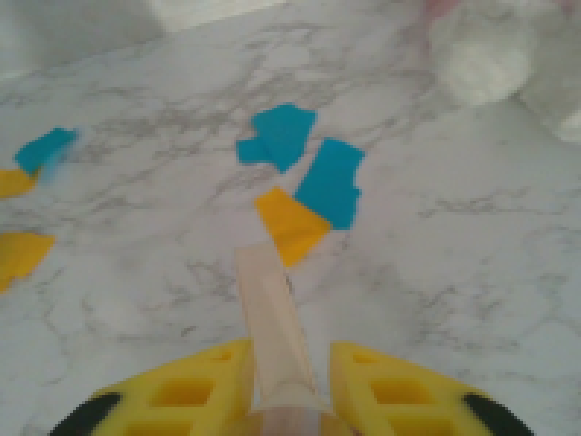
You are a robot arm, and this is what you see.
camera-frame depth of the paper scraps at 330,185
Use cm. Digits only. 33.6
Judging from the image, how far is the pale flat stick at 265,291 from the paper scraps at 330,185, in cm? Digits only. 19.6
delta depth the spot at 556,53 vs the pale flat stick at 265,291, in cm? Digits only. 11.9
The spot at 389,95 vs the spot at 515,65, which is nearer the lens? spot at 515,65
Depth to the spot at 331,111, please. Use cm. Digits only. 37.6
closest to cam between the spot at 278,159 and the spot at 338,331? spot at 338,331
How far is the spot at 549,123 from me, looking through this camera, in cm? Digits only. 28.9
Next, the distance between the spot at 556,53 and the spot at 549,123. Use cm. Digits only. 5.3
